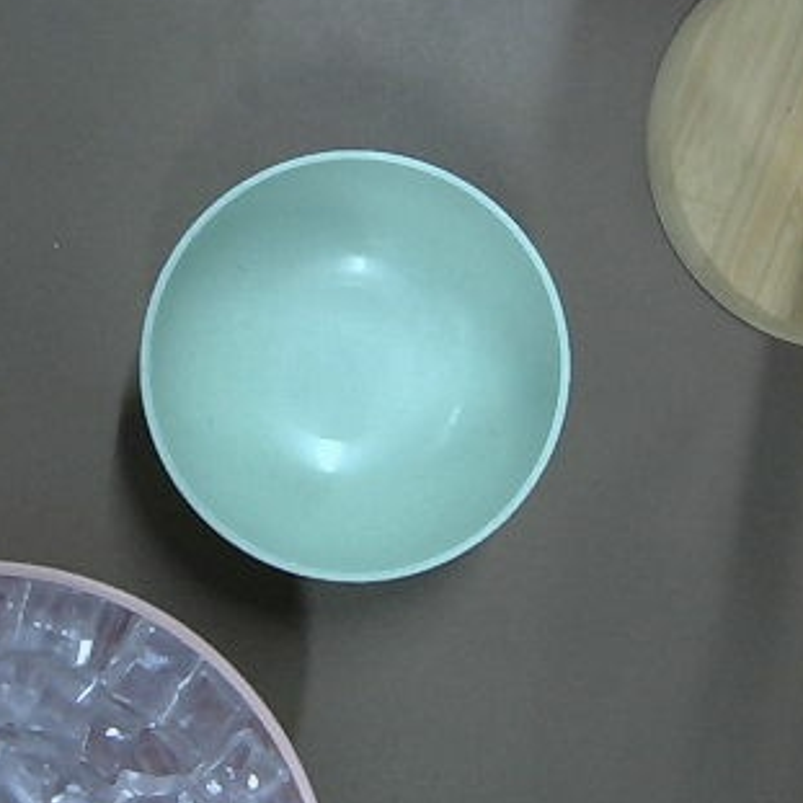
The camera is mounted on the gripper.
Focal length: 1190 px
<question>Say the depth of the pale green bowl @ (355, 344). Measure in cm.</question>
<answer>41.8 cm, roughly.</answer>
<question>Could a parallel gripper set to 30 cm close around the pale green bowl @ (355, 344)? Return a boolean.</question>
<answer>true</answer>
